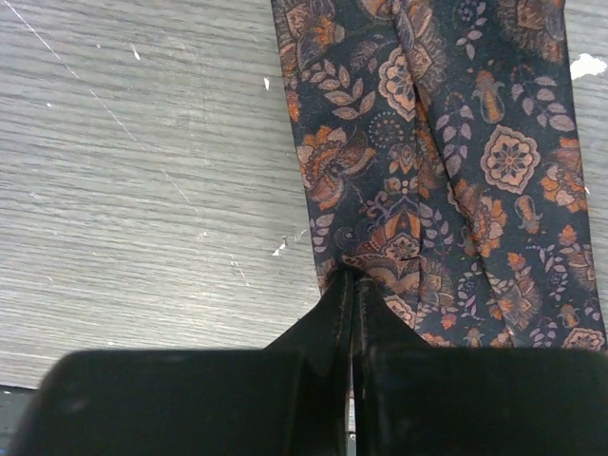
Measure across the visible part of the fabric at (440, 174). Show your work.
Physical size ≈ 7.9 cm
Edges: (306, 192), (579, 157)
Size in the image = √((579 - 306)² + (192 - 157)²) = 275 px
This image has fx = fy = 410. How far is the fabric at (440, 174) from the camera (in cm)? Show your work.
Depth = focal length · physical size / size in the image = 410 · 7.9 / 275 = 11.8 cm
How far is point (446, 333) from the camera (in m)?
0.148
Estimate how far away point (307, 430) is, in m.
0.045
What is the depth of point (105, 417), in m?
0.031
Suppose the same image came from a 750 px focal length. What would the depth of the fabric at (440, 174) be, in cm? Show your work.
Depth = focal length · physical size / size in the image = 750 · 7.9 / 275 = 21.5 cm
